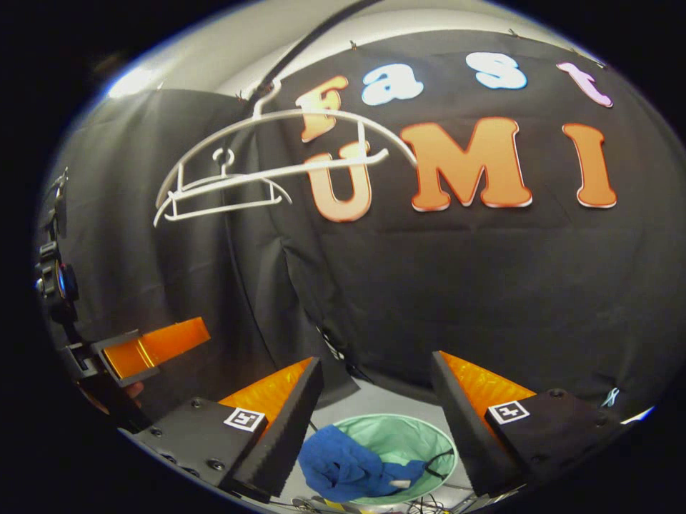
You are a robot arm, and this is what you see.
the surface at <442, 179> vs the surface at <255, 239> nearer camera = the surface at <442, 179>
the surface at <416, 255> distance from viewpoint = 76.5 cm
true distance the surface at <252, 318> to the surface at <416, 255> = 77.1 cm
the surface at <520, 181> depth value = 48.2 cm
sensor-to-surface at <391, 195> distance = 75.4 cm
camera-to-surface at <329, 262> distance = 104.2 cm
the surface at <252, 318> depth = 95.6 cm
